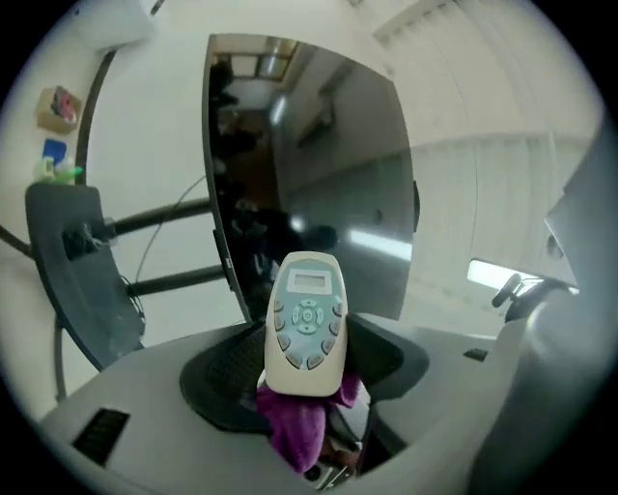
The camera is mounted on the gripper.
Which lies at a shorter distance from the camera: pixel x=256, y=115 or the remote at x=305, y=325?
remote at x=305, y=325

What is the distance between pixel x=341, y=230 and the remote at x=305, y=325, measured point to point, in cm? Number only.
33.5

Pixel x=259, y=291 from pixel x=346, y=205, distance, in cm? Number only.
31.2

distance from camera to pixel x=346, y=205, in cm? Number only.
38.1

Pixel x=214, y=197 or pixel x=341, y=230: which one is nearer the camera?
pixel x=214, y=197

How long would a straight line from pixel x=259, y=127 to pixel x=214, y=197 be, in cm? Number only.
17.4

